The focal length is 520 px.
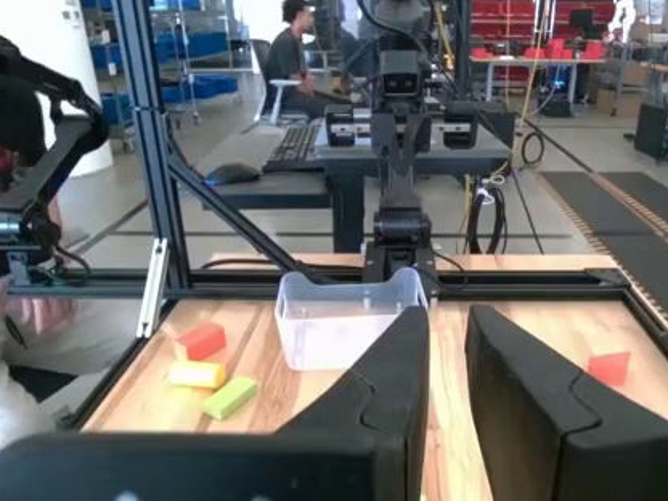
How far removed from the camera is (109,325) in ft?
2.86

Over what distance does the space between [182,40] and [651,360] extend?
5.26m

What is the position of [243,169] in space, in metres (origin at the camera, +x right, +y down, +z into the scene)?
(-0.203, -0.186, 1.219)

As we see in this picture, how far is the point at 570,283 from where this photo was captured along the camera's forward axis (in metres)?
0.83

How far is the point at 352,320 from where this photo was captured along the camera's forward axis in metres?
0.65

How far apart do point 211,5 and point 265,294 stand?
16.126 feet

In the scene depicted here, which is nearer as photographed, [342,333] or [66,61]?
[342,333]

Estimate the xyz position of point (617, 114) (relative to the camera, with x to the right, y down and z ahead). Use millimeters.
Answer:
(3074, -1475, 5263)

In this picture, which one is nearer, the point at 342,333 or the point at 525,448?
the point at 525,448

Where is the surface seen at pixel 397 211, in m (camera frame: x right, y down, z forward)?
(0.099, -0.060, 0.791)

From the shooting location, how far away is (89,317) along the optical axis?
2.982 ft

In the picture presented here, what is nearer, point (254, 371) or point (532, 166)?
point (254, 371)

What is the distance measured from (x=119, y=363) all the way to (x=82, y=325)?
0.21m

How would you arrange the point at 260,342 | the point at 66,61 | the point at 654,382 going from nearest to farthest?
the point at 654,382
the point at 260,342
the point at 66,61

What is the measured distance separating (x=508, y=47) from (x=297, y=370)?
183.45 inches

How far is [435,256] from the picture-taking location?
35.98 inches

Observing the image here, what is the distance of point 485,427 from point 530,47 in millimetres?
5168

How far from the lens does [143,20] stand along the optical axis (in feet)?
2.35

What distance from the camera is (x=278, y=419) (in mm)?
607

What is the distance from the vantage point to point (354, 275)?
0.89 meters

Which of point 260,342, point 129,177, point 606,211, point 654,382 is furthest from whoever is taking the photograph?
point 129,177

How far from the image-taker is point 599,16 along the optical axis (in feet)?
14.21

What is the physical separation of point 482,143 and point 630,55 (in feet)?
14.38
